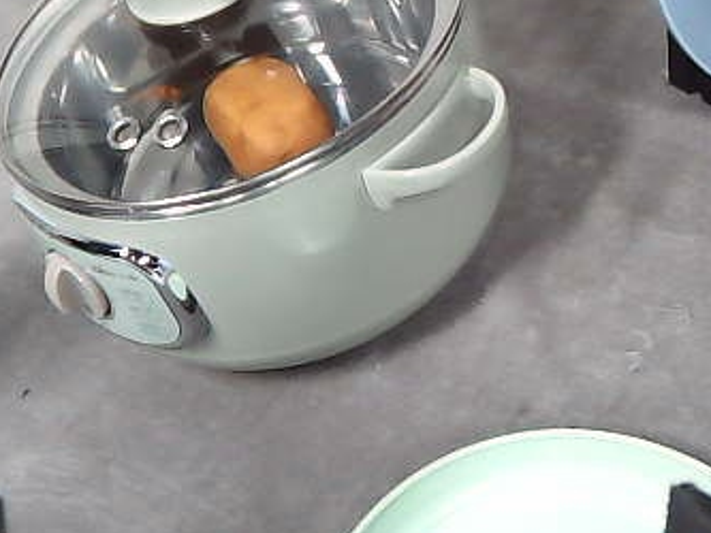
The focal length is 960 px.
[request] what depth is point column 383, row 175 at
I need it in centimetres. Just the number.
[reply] 39.7
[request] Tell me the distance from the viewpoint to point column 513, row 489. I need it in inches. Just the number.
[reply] 16.1
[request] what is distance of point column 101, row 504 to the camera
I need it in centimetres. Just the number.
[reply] 47.5
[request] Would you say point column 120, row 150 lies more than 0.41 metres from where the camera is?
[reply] Yes
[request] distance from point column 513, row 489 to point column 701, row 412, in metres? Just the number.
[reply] 0.090
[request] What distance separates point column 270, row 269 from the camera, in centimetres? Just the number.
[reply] 41.5
